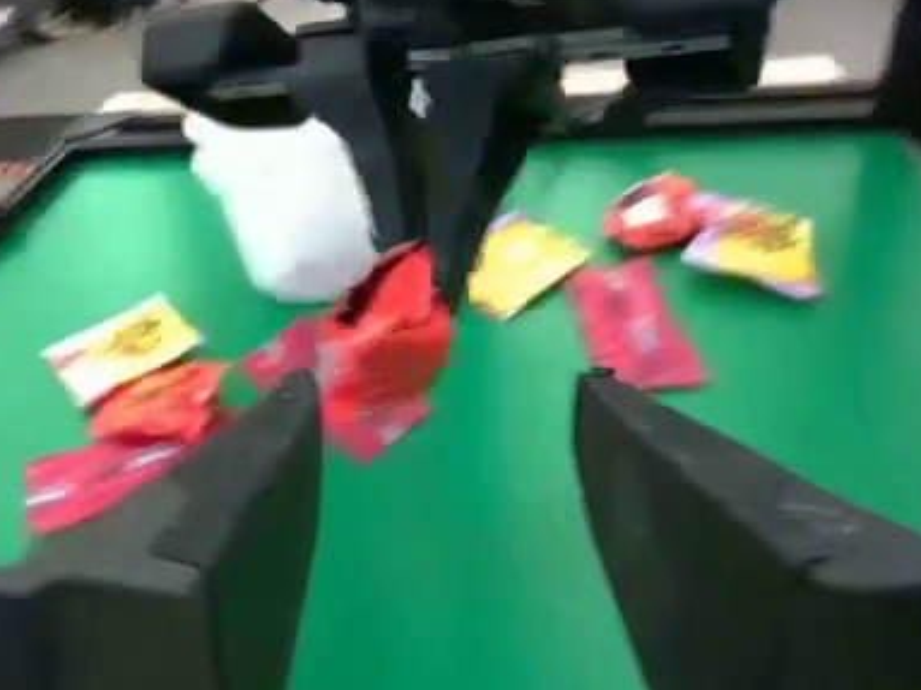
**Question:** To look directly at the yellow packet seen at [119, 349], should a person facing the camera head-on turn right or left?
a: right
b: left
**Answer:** a: right

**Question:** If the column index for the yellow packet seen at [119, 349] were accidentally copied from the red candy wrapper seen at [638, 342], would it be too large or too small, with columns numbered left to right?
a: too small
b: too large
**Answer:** b: too large

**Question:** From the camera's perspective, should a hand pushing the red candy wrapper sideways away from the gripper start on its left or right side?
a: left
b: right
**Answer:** a: left

